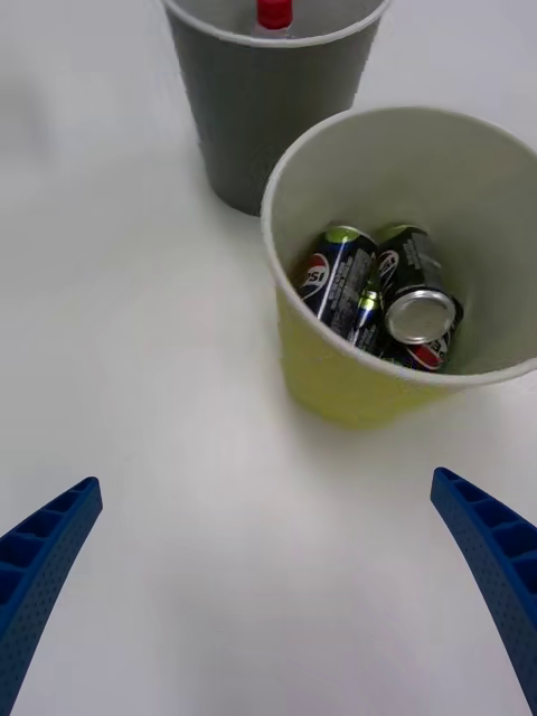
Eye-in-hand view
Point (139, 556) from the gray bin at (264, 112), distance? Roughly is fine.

415 mm

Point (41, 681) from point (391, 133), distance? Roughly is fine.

505 mm

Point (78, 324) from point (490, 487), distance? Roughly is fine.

451 mm

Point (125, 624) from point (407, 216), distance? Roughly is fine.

428 mm

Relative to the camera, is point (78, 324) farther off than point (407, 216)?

yes

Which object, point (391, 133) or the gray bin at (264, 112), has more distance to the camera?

the gray bin at (264, 112)

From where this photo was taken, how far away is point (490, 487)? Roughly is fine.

425 mm

